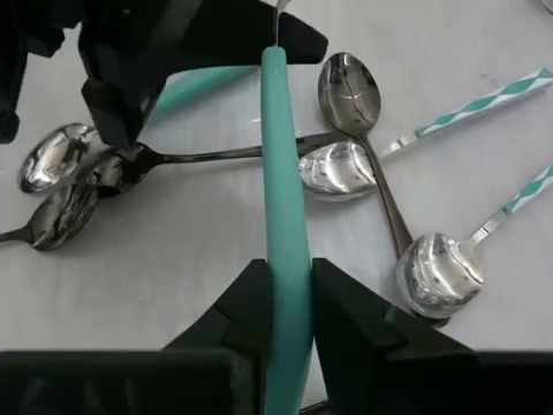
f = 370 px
Question: Could you estimate how far the spot at (39,168) is from the camera? Measure in cm. Number only.
Answer: 22.6

Question: What is the true 3D distance from the spot at (543,317) to the spot at (530,157)? Measure in cm. Number only.
Answer: 9.2

Question: From where this photo was taken, how far away is the spot at (2,198)? Measure in cm. Number only.
Answer: 22.8

Question: Determine the additional camera distance of the spot at (175,129) over the spot at (70,21). Measure in cm. Number only.
Answer: 11.6

Question: Camera-to-spot at (543,317) range? Measure in cm. Number only.
Answer: 18.0

Question: Where along the depth axis is the spot at (396,125), counting from the camera? Measure in cm. Number only.
Answer: 23.7

Question: At what distance from the camera does the spot at (530,157) appear? Measure in cm. Number only.
Answer: 22.1

